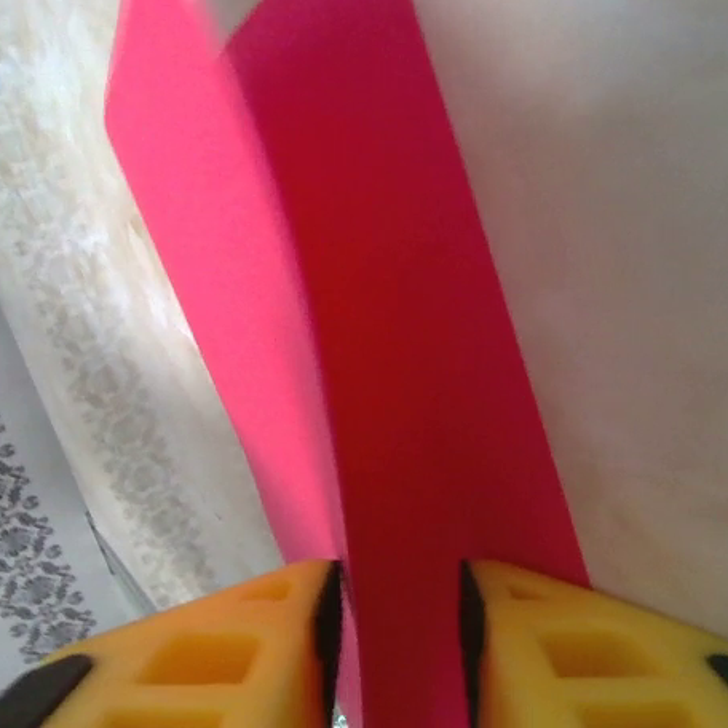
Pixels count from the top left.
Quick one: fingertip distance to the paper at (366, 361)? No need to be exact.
4cm.
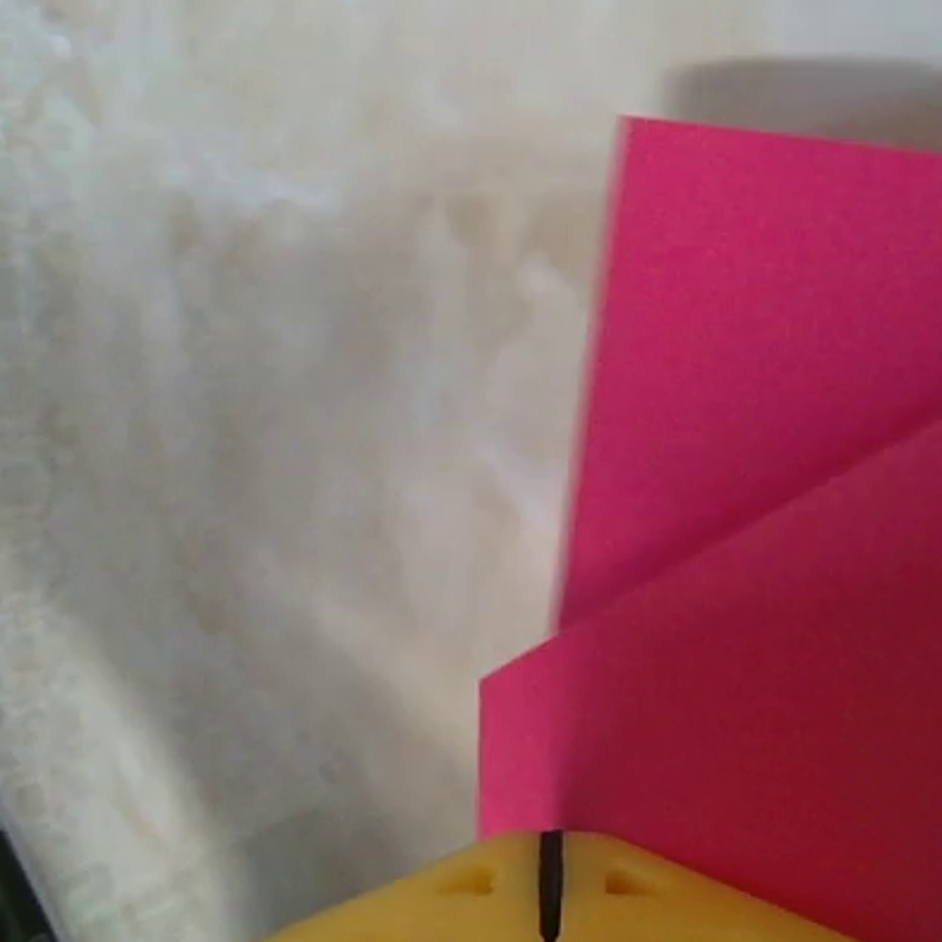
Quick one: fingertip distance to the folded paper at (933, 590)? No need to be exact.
5cm.
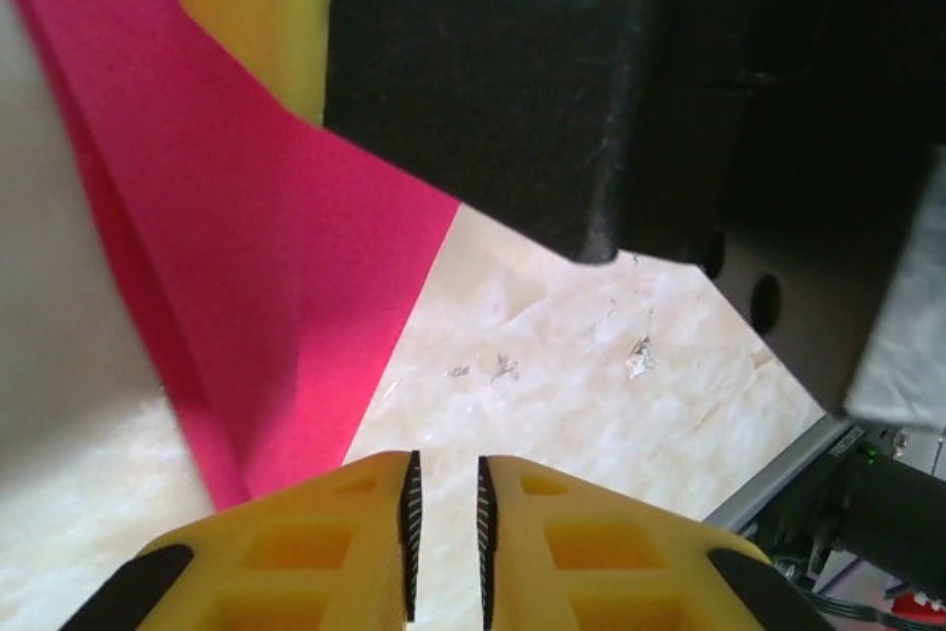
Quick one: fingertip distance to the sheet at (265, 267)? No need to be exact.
5cm.
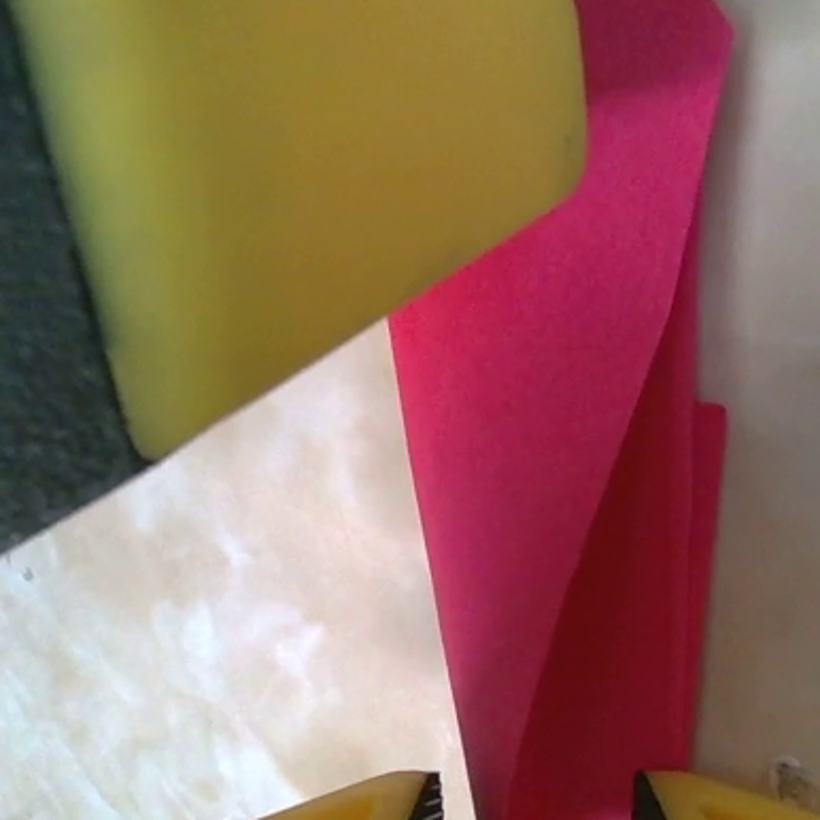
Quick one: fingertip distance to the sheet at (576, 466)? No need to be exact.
4cm.
